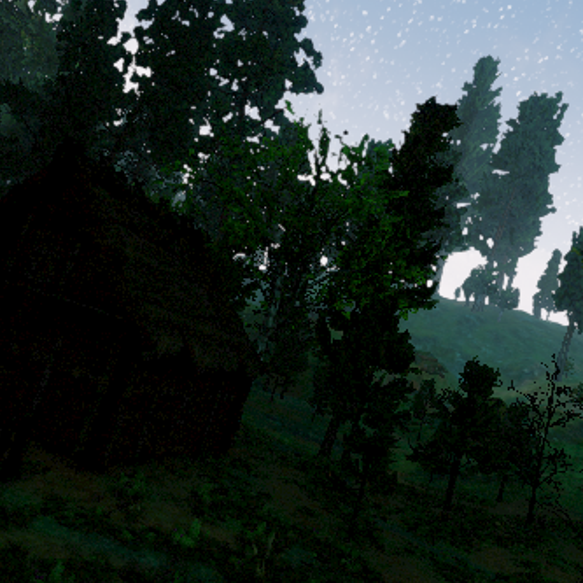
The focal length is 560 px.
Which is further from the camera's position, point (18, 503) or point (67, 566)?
point (18, 503)

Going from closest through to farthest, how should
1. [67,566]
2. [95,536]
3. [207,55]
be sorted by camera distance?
[67,566] → [95,536] → [207,55]

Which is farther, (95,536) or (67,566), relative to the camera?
(95,536)

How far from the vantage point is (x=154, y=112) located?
6396 cm

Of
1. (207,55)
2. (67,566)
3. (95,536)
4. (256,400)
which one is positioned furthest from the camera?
(207,55)

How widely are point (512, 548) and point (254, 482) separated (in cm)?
896

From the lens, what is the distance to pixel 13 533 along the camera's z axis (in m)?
8.90

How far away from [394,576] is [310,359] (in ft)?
174

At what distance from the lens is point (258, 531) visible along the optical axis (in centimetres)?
1210

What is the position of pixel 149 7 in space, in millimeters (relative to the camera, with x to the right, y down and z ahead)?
(-16590, -33077, 64149)

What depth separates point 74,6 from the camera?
6349cm

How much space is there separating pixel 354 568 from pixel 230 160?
6140 cm

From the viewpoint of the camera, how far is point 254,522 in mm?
13260

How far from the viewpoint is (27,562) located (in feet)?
26.1

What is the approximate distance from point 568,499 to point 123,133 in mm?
55753

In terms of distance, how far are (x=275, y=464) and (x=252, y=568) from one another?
1181 cm

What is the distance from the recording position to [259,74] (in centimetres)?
6402

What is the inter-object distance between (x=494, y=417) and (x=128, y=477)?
1481 centimetres

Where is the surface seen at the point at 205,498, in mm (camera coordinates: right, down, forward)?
(-2108, 4964, 13582)

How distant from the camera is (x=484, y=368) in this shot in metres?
22.0

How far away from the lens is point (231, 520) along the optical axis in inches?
520

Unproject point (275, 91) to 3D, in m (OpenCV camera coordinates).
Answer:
(-2.03, -24.05, 66.65)
